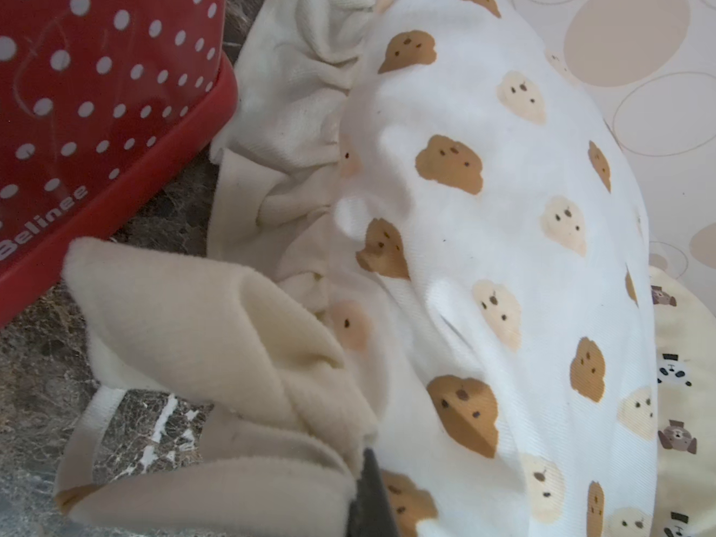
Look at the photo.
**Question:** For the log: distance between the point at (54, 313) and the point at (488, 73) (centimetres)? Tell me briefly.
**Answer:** 29.1cm

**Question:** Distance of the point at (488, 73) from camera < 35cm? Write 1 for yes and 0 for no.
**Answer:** 1

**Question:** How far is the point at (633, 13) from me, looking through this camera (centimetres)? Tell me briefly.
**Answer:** Maybe 37.8cm.

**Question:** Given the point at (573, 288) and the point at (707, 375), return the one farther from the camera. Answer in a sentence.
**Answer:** It's the point at (707, 375).

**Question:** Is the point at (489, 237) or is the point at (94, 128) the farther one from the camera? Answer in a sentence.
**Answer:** I think the point at (489, 237).

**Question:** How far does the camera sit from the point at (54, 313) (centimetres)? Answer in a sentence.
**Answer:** It's about 19.0cm away.

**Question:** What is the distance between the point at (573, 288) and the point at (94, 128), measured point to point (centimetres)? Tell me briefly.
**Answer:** About 25.6cm apart.

